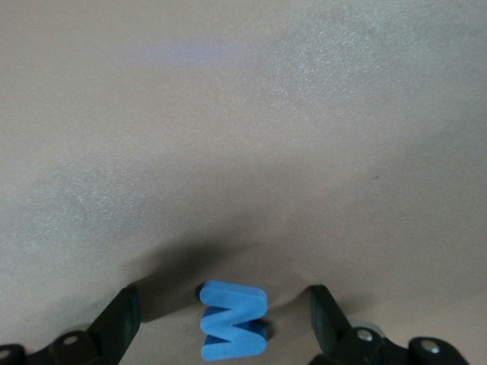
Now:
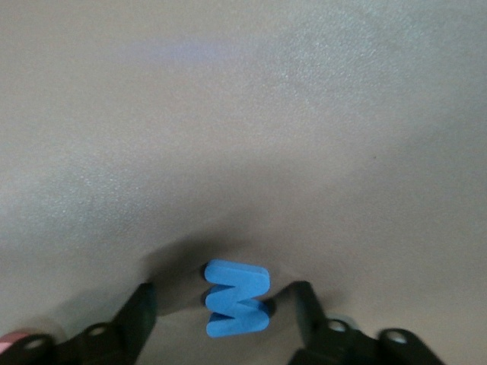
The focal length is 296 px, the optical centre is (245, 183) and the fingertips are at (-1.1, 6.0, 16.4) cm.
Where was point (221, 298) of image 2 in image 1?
[216, 321]
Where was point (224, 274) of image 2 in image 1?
[220, 296]
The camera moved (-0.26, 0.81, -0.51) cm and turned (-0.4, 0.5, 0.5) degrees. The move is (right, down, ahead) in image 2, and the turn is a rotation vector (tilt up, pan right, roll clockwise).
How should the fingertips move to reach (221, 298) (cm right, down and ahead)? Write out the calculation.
In image 1: (216, 321)
Lens distortion: small
Without the rotation = (216, 321) rotated by (0.4, -0.5, -0.5) degrees = (215, 319)
Parallax in y = 319 - 298 = 21 px
Pixels from centre = 319 - 183 = 136 px
Depth = (focal length * move down - pixels from centre * move ahead) / parallax = (296 * 0.81 - 136 * (-0.51)) / 21 = (239.76 - (-69.36)) / 21 = 309.12 / 21 = 14.7 cm
Right of the camera = (x - centre x) * depth / focal length = (221 - 245) * 14.7 / 296 = -1.2 cm
Down from the camera = (y - centre y) * depth / focal length = (298 - 183) * 14.7 / 296 = 5.7 cm
Offset = (right, down, depth) - fingertips = (-1.2, 5.7, 14.7) - (-1.1, 6.0, 16.4) = (-0.1, -0.3, -1.7) cm
Would closing now pinch that exact spot? yes
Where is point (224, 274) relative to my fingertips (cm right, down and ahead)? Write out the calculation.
In image 1: (220, 296)
Lens distortion: small
Without the rotation = (220, 296) rotated by (0.4, -0.5, -0.5) degrees = (218, 294)
Parallax in y = 294 - 274 = 20 px
Pixels from centre = 294 - 183 = 111 px
Depth = (focal length * move down - pixels from centre * move ahead) / parallax = (296 * 0.81 - 111 * (-0.51)) / 20 = (239.76 - (-56.61)) / 20 = 296.37 / 20 = 14.8 cm
Right of the camera = (x - centre x) * depth / focal length = (224 - 245) * 14.8 / 296 = -1.1 cm
Down from the camera = (y - centre y) * depth / focal length = (274 - 183) * 14.8 / 296 = 4.5 cm
Offset = (right, down, depth) - fingertips = (-1.1, 4.5, 14.8) - (-1.1, 6.0, 16.4) = (0.0, -1.5, -1.6) cm
Would closing now pinch that exact spot? maybe
